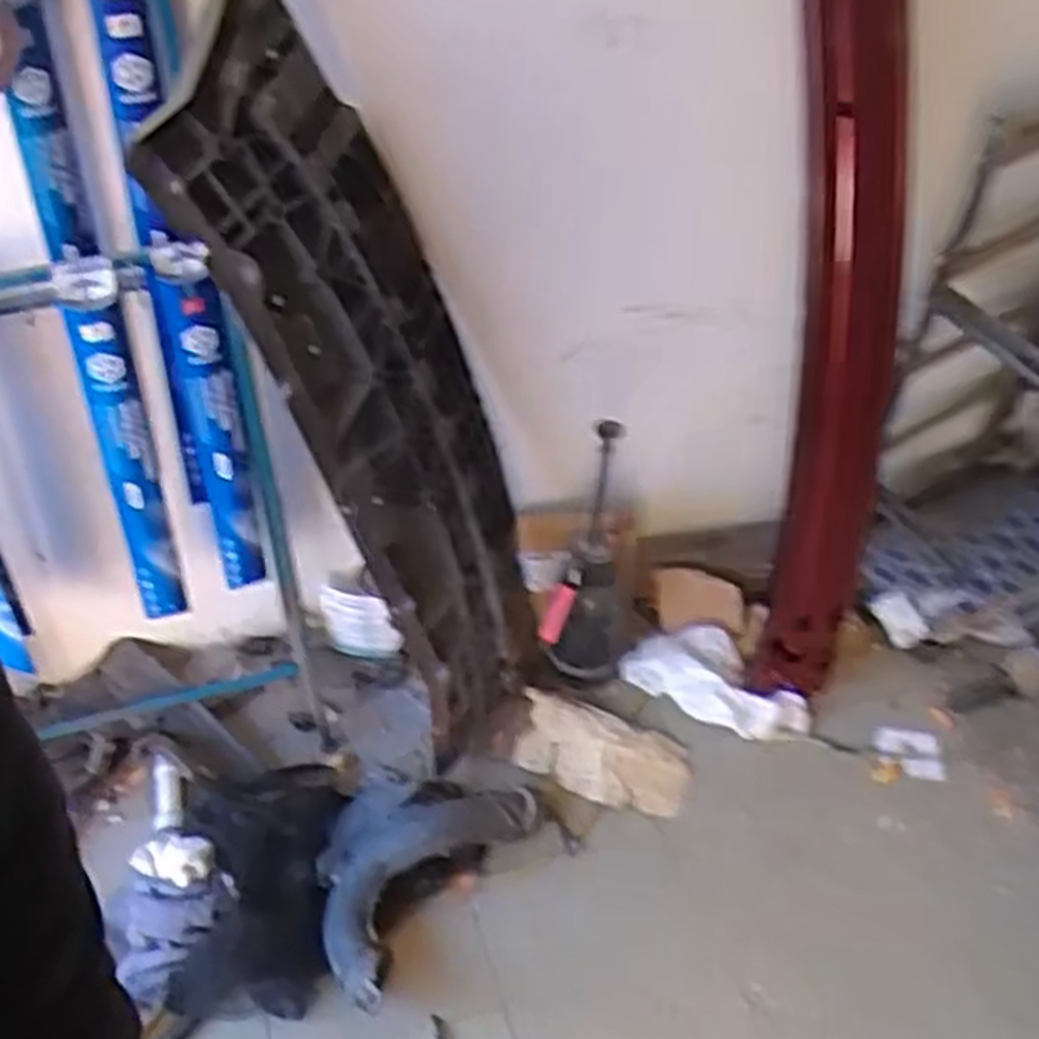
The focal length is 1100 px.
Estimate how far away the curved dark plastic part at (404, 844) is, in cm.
154.3
